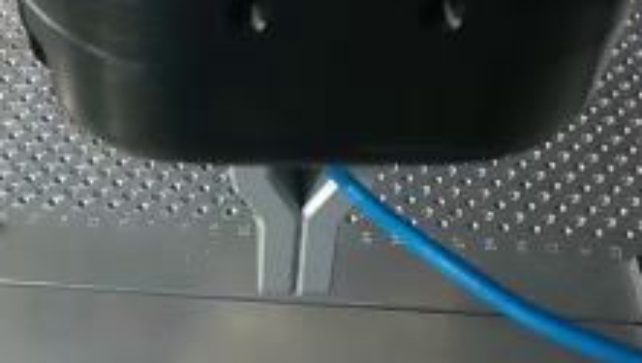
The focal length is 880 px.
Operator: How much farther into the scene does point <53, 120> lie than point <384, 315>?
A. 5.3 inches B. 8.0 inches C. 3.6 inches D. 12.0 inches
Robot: C
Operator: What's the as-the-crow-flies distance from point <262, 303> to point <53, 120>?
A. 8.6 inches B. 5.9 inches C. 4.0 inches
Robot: A
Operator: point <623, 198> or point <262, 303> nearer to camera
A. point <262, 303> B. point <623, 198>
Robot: A
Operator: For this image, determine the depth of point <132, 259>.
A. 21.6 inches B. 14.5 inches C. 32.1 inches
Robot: A
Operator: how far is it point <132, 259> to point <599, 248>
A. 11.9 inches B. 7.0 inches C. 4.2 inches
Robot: A
